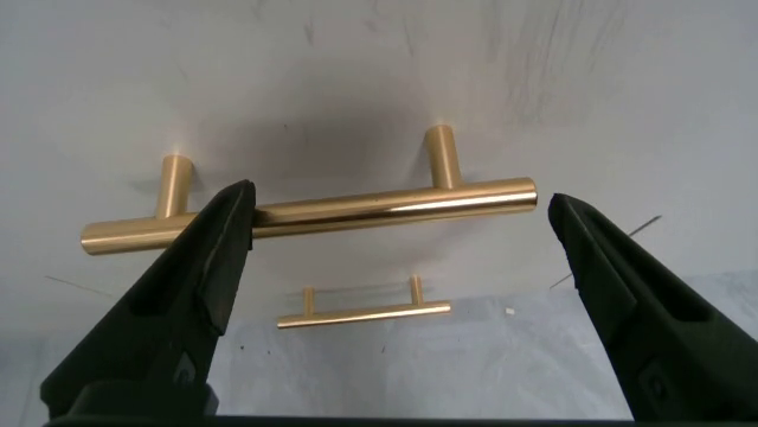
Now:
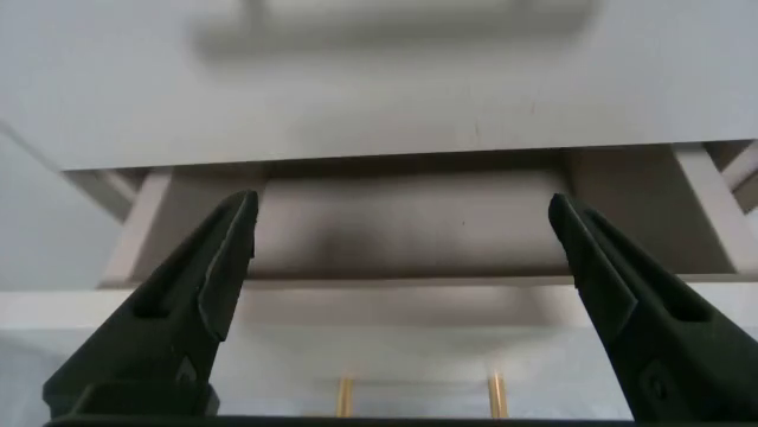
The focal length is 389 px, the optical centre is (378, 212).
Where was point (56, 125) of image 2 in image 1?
out of view
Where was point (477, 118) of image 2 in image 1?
out of view
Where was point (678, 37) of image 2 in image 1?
out of view
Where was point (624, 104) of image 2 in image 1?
out of view
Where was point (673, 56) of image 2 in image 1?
out of view
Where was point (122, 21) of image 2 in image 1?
out of view
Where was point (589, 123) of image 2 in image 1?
out of view
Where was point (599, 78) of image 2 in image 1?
out of view
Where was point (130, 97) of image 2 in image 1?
out of view
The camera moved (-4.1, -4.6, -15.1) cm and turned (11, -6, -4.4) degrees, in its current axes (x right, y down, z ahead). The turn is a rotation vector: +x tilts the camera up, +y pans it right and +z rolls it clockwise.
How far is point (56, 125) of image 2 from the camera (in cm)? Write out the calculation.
Match in image 1: out of view, so can't triangulate
Estimated depth ≈ 16.8 cm
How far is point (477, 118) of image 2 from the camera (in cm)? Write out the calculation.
Match in image 1: out of view, so can't triangulate
Estimated depth ≈ 16.2 cm
